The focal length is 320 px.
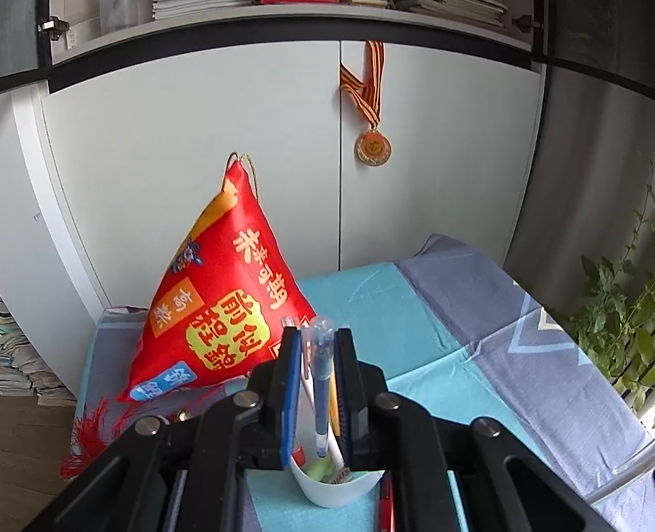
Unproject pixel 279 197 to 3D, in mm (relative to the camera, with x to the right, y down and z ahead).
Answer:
(-87, -123, 567)

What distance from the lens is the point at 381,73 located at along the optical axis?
47.5 centimetres

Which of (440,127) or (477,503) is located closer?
(477,503)

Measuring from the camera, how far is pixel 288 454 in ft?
0.224

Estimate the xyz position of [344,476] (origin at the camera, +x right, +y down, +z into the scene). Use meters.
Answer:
(0.010, 0.114, 0.148)

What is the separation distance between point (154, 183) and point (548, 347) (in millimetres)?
632

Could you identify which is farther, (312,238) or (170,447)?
(312,238)

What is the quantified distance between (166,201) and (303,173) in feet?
0.815

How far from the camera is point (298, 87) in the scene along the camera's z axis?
460 millimetres

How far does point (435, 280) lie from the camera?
16.56 inches

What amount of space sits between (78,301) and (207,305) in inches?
18.65

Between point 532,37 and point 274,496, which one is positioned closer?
point 274,496

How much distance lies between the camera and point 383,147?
540mm

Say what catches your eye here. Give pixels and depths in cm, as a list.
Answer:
- blue pen (321, 386): 12.2 cm
- translucent pen cup (339, 489): 15.4 cm
- striped ribbon (373, 93): 48.6 cm

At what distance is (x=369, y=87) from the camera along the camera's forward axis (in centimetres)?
48.3

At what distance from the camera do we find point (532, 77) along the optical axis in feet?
1.795

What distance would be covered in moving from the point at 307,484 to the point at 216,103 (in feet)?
1.645

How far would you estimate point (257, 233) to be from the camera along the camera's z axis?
0.250m
